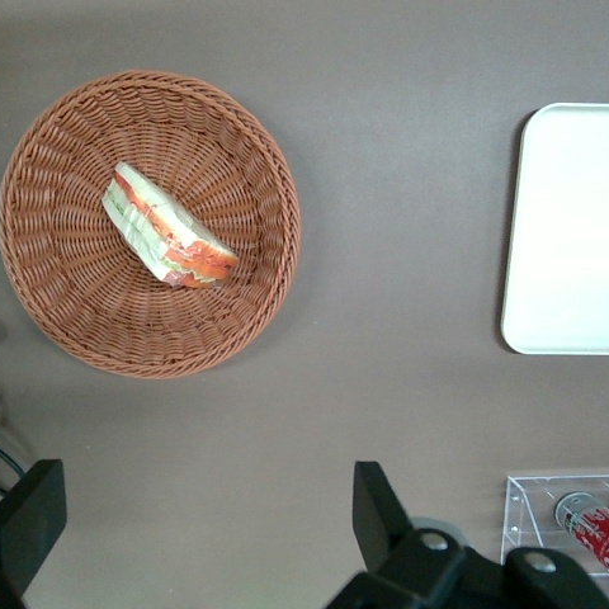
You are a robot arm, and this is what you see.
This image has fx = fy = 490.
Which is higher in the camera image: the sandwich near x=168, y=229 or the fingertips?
The sandwich near x=168, y=229
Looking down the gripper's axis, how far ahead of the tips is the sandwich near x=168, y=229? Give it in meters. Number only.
0.266
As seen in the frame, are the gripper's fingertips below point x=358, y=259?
Yes
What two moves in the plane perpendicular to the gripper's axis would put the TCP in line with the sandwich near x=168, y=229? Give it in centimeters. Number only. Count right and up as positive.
-5.5, 7.8
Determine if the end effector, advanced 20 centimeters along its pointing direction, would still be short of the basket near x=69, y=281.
Yes
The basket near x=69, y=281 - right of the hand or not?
No
